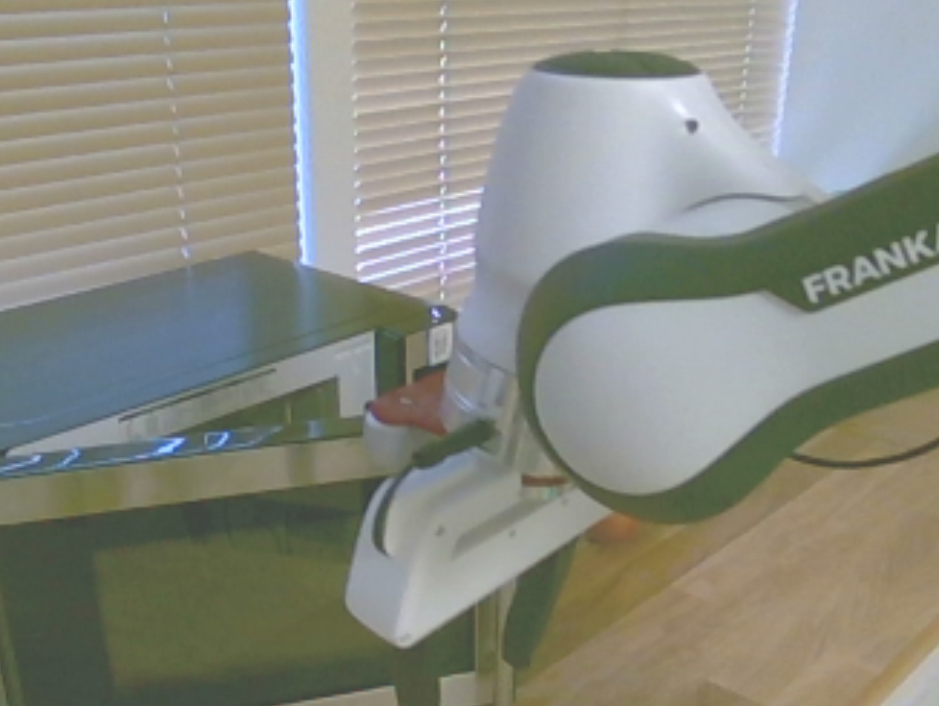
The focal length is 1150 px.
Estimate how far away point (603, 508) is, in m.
0.62
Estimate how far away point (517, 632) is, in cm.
66.1
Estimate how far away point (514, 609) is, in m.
0.66
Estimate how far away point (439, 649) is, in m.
0.57
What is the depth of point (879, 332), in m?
0.33
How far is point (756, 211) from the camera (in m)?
0.42
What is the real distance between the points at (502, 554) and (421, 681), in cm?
8.1
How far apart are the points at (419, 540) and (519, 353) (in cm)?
9.1
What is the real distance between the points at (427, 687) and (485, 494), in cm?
12.2
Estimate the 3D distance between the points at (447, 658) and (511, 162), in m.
0.25
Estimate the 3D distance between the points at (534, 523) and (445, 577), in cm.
6.7
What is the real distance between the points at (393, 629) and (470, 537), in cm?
5.5
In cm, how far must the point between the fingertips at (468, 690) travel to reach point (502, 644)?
4.2
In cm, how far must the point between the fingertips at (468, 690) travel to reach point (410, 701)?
5.5
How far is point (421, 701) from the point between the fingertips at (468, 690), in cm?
5.9
